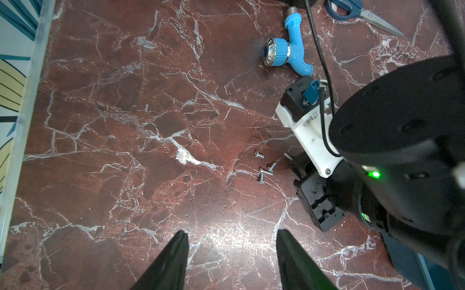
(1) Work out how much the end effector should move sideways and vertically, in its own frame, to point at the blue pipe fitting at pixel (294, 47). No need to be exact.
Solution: It's 0.10m to the right and 0.10m up in the gripper's frame.
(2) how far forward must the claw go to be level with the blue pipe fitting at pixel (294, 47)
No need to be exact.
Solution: About 0.24m, forward only.
